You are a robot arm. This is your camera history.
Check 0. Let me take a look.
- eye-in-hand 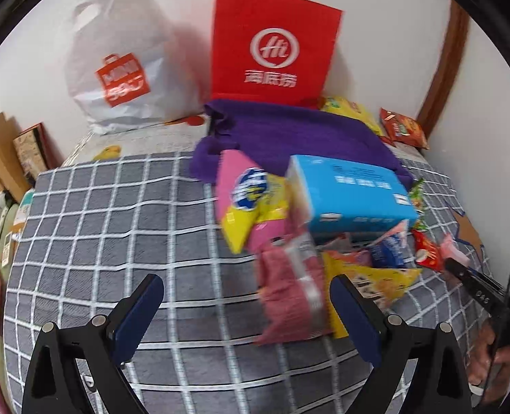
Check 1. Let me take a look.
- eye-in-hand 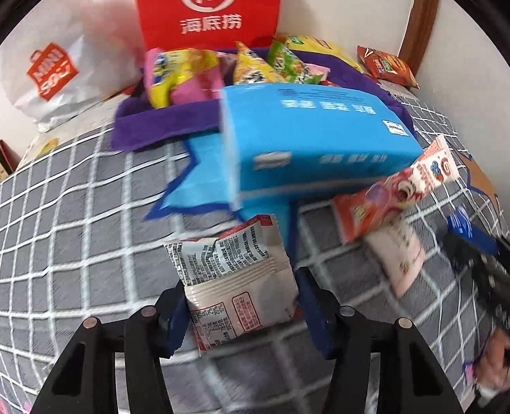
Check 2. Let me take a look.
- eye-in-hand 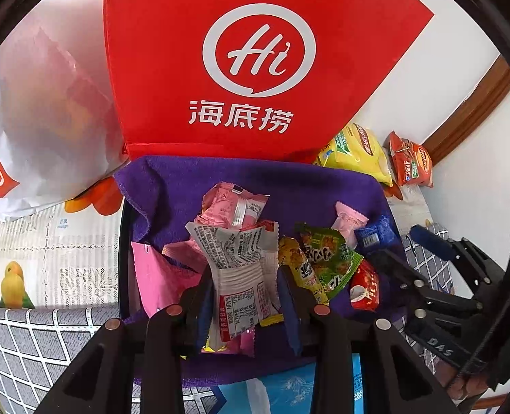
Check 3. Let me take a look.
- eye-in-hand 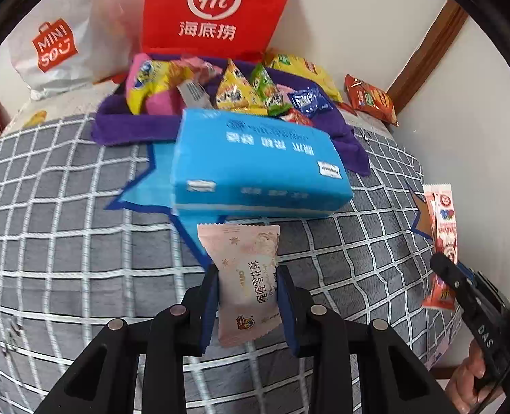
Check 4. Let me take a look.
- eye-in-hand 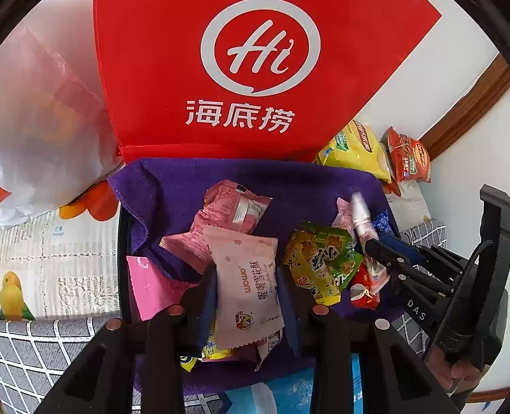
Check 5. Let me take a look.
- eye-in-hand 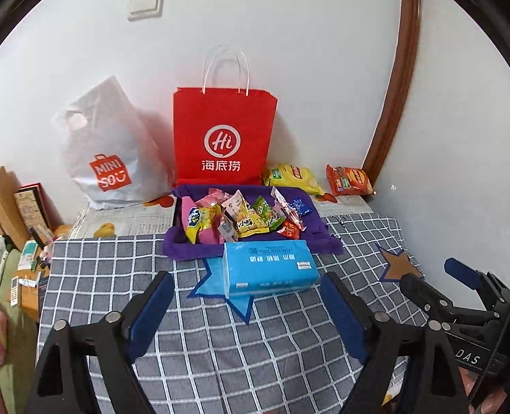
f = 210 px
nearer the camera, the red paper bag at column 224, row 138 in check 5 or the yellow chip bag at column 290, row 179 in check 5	the red paper bag
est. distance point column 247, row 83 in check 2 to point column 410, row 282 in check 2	197 mm
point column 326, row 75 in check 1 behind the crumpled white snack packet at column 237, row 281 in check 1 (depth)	172 mm
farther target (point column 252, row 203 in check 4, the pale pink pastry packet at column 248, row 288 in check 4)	point column 252, row 203 in check 4
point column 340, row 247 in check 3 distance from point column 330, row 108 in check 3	230 mm
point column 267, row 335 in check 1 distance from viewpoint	103 mm
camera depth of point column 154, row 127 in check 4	157 mm
